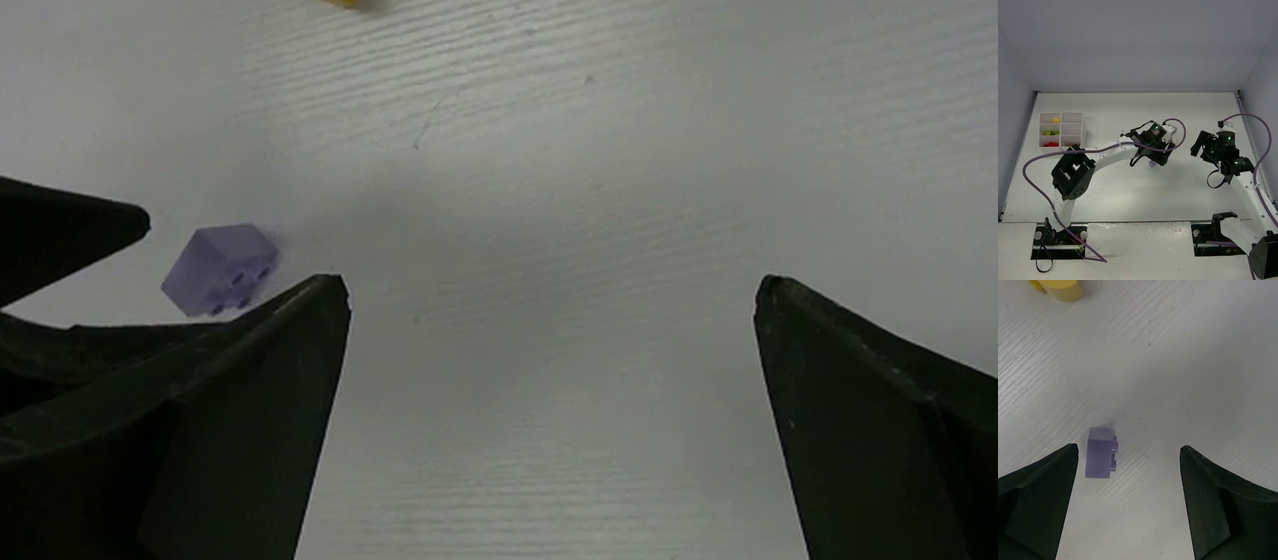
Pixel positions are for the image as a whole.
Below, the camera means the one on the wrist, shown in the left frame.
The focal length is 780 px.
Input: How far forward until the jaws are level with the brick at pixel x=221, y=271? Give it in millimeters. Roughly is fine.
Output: 89 mm.
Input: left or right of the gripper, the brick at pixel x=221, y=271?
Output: Left.
